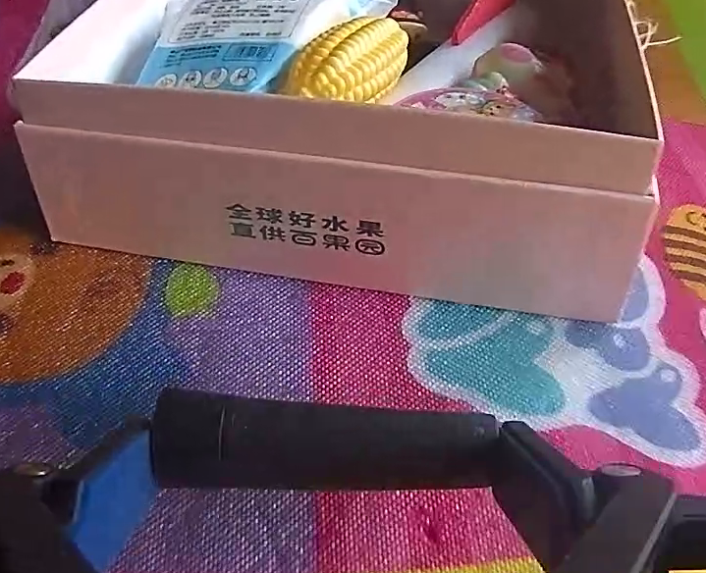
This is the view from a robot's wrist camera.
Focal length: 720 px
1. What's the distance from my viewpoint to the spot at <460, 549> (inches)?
around 6.9in
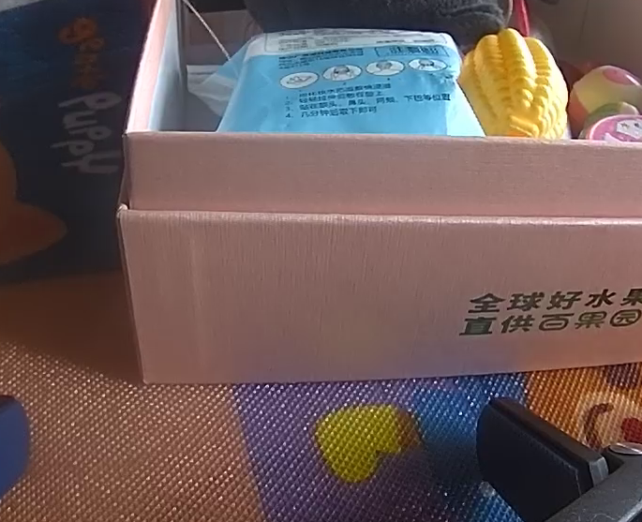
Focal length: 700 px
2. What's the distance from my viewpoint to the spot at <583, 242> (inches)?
around 5.9in
